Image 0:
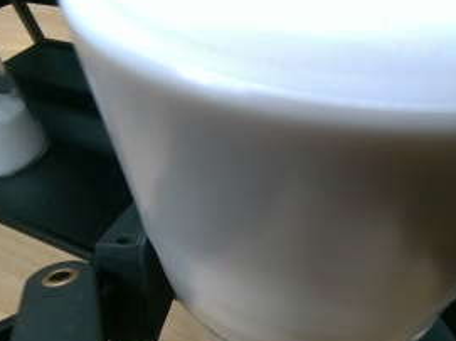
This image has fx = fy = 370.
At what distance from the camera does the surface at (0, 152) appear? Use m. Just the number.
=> 0.247
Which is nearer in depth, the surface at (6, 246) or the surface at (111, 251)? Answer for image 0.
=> surface at (111, 251)
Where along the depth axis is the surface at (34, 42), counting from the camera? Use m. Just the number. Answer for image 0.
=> 0.402
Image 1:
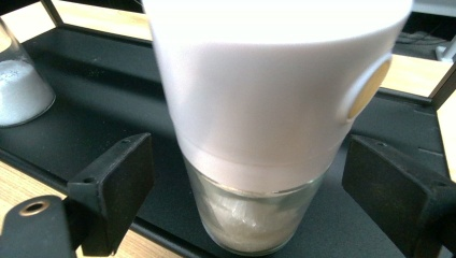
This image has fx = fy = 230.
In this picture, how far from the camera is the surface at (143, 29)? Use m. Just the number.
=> 0.334
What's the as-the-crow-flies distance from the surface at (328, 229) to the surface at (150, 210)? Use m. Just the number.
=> 0.108
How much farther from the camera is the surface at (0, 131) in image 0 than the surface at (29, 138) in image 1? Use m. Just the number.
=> 0.047
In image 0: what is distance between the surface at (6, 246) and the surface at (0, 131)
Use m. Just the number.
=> 0.070
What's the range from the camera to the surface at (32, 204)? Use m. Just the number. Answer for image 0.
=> 0.243
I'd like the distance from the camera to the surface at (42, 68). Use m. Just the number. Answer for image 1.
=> 0.266
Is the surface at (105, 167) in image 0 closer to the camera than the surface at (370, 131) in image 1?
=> no
